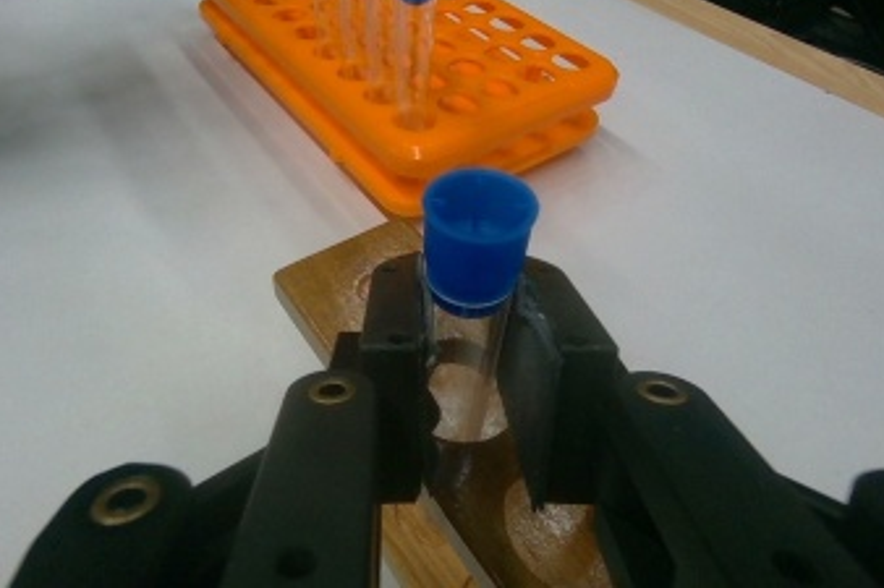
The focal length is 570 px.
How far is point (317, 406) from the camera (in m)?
0.07
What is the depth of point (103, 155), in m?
0.29
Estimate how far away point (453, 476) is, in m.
0.08
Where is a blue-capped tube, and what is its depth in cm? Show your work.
Position in the image: (479, 202)
Edges: (481, 171), (481, 440)
Span in pixels = 440 - 171 = 269 px
Physical span ≈ 4.1 cm
Distance = focal length × physical span / span in pixels = 570 × 4.1 / 269 = 8.7 cm
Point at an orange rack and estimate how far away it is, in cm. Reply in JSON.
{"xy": [521, 82], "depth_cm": 25.0}
